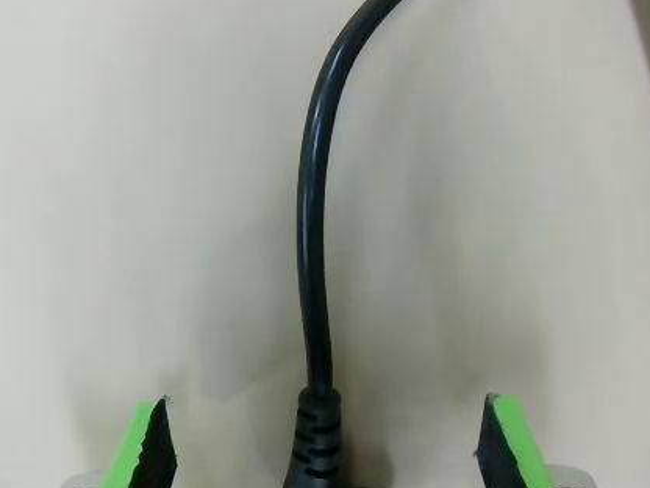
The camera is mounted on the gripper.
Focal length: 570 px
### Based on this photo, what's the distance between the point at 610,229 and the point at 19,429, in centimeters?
Straight line: 20.4cm.

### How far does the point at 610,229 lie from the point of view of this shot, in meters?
The depth is 0.166m.

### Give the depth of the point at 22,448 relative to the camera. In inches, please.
It's roughly 6.4in from the lens.

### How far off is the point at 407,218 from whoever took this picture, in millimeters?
About 163mm.

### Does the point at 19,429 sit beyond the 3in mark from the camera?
yes

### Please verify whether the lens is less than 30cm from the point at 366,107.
yes

